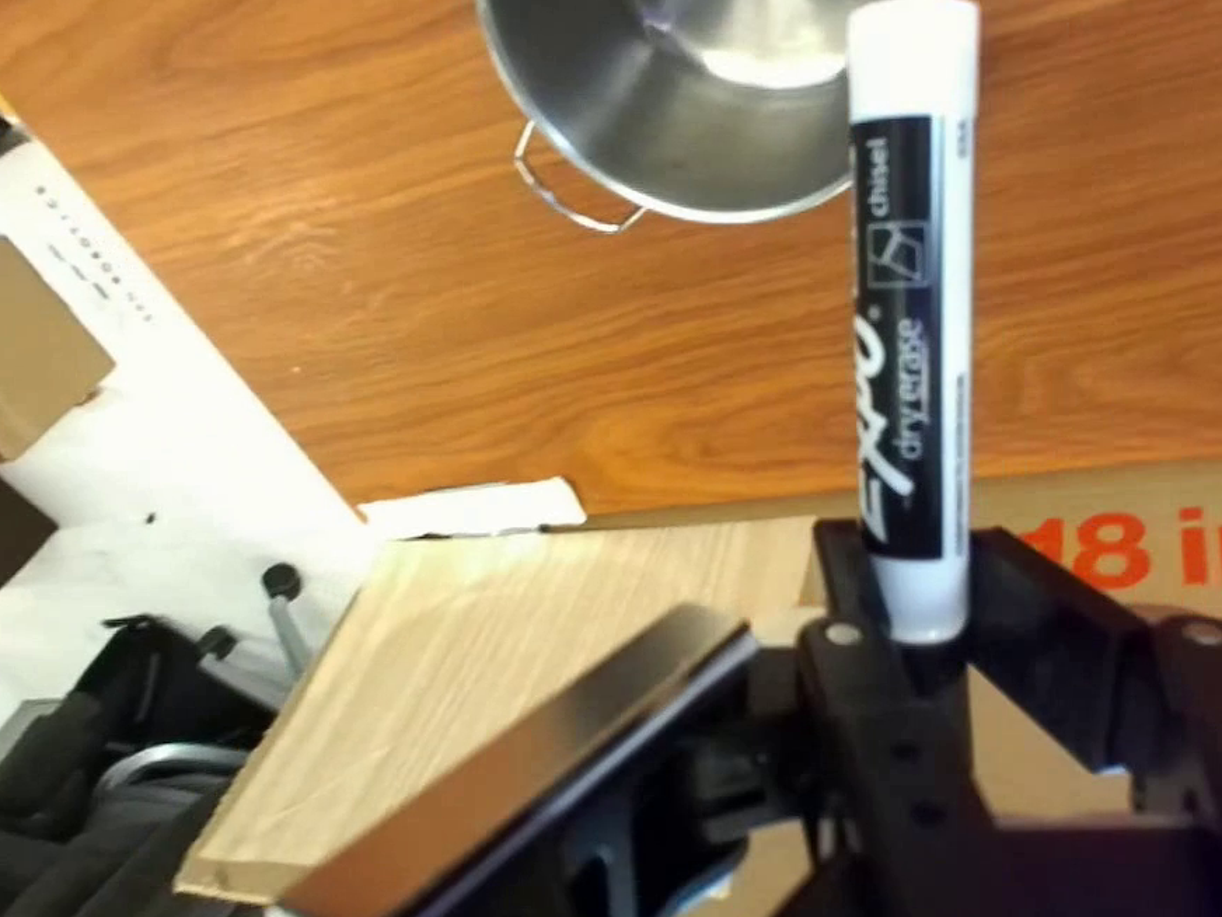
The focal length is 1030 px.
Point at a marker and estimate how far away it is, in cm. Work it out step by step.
Location: (917, 317)
Edges: (854, 321), (973, 321)
Size in the image = 973 - 854 = 119 px
Real size ≈ 1.6 cm
Depth = focal length × real size / size in the image = 1030 × 1.6 / 119 = 13.8 cm
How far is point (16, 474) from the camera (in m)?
2.06
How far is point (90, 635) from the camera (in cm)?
250.6
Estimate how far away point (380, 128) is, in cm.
33.9
